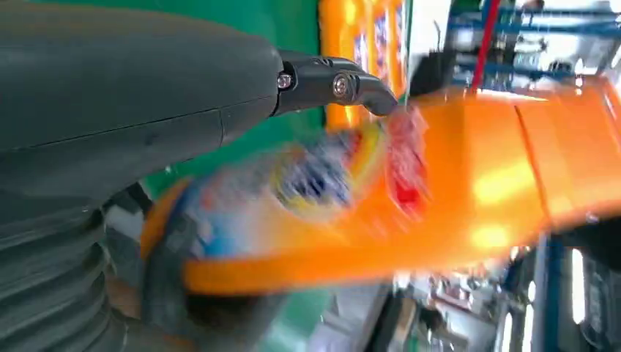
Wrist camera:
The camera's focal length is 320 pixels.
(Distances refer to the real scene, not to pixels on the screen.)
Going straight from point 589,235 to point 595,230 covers 13.6 cm.
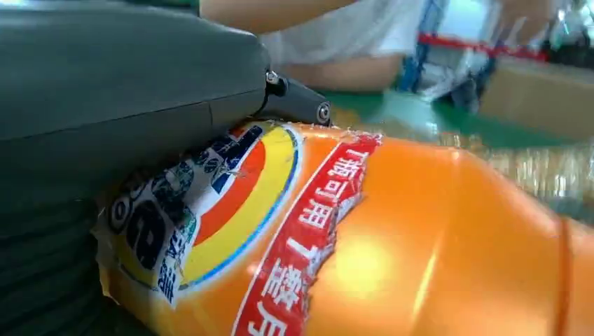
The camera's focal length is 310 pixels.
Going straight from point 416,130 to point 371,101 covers 16.0 cm.
